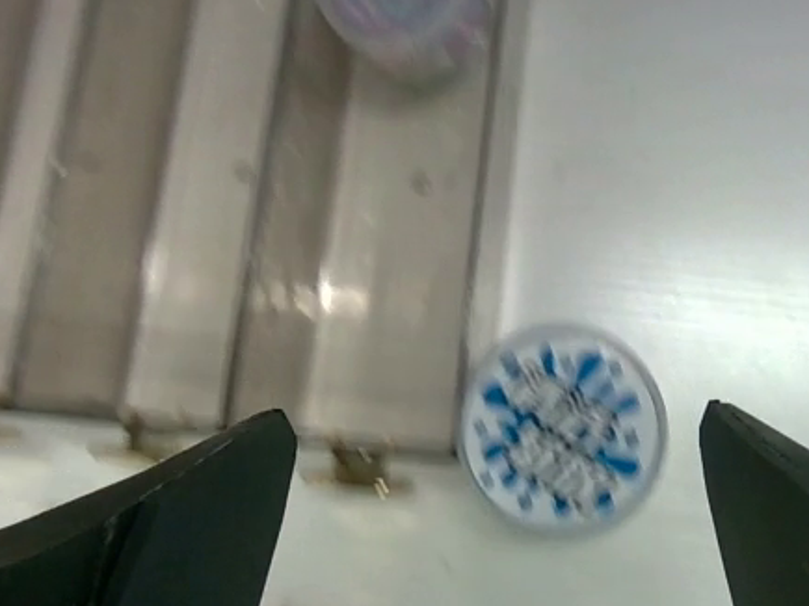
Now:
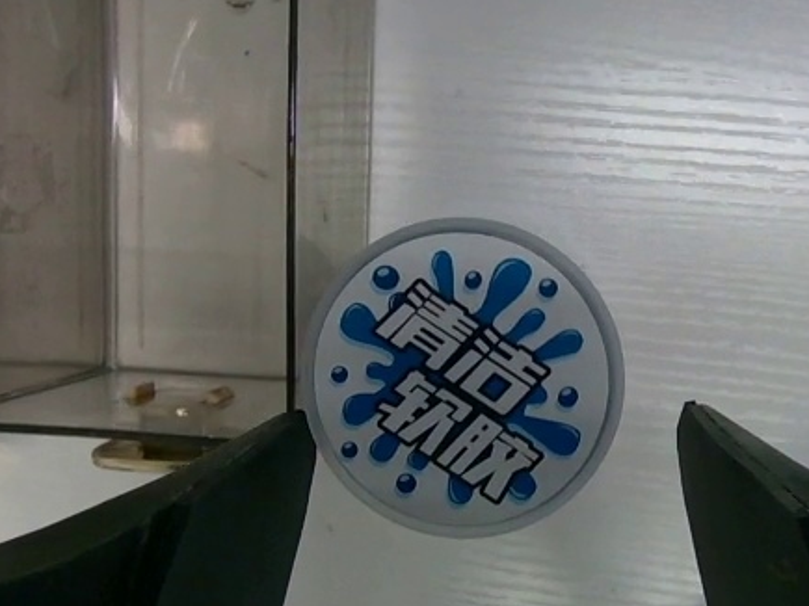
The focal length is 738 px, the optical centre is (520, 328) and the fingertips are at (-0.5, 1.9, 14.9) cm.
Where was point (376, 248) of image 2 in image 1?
[506, 343]
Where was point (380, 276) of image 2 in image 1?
[507, 362]
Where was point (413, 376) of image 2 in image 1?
[529, 428]
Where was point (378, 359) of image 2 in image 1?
[506, 417]
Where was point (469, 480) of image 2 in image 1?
[566, 500]
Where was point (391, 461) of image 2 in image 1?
[515, 487]
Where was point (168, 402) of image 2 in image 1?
[354, 449]
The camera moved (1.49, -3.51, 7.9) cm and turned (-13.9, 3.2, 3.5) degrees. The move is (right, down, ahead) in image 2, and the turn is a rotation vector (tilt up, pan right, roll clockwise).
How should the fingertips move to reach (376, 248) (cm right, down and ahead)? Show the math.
Same point in image 1: (506, 343)
Lens distortion: small
With the camera's turn undone = (506, 343) rotated by (13.9, -3.2, -3.5) degrees = (459, 163)
Shift in y = 163 - 248 = -85 px
Pixels from centre = 163 - 328 = -165 px
Depth = (focal length * move down - pixels from centre * move ahead) / shift = (738 * (-3.51) - (-165) * 7.9) / (-85) = (-2590.38 - (-1303.5)) / (-85) = -1286.88 / (-85) = 15.1 cm
Right of the camera = (x - centre x) * depth / focal length = (376 - 520) * 15.1 / 738 = -2.9 cm
Down from the camera = (y - centre y) * depth / focal length = (248 - 328) * 15.1 / 738 = -1.6 cm
Offset = (right, down, depth) - fingertips = (-2.9, -1.6, 15.1) - (-0.5, 1.9, 14.9) = (-2.4, -3.5, 0.2) cm
Between the fingers? no
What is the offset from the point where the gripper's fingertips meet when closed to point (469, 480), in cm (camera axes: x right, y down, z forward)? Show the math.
Same point in image 1: (566, 500)
Lens distortion: small
With the camera's turn undone = (566, 500) rotated by (13.9, -3.2, -3.5) degrees = (529, 316)
Shift in y = 316 - 480 = -164 px
Pixels from centre = 316 - 328 = -12 px
Depth = (focal length * move down - pixels from centre * move ahead) / shift = (738 * (-3.51) - (-12) * 7.9) / (-164) = (-2590.38 - (-94.8)) / (-164) = -2495.58 / (-164) = 15.2 cm
Right of the camera = (x - centre x) * depth / focal length = (469 - 520) * 15.2 / 738 = -1.1 cm
Down from the camera = (y - centre y) * depth / focal length = (480 - 328) * 15.2 / 738 = 3.1 cm
Offset = (right, down, depth) - fingertips = (-1.1, 3.1, 15.2) - (-0.5, 1.9, 14.9) = (-0.6, 1.2, 0.3) cm
Between the fingers? yes
